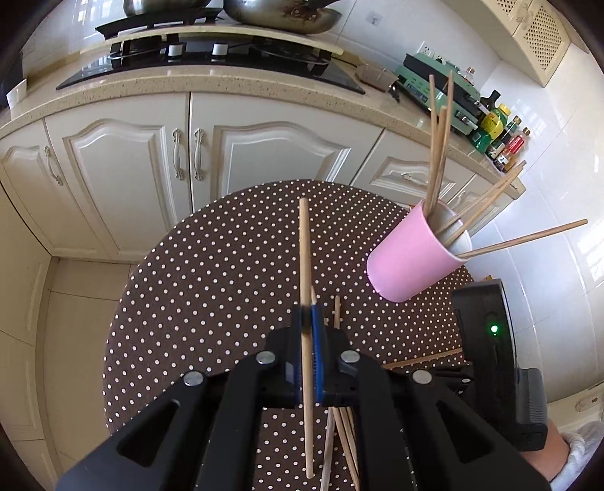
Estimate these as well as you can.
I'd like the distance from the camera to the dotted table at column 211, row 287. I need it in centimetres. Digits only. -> 21.0
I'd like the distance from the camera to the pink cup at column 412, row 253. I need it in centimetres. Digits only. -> 21.1
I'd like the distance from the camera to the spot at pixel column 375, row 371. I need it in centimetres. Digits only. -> 7.0
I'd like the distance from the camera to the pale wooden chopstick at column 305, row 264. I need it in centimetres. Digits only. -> 13.3
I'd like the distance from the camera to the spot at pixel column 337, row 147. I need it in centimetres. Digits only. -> 47.6
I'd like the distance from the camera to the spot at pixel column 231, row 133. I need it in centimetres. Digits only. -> 40.9
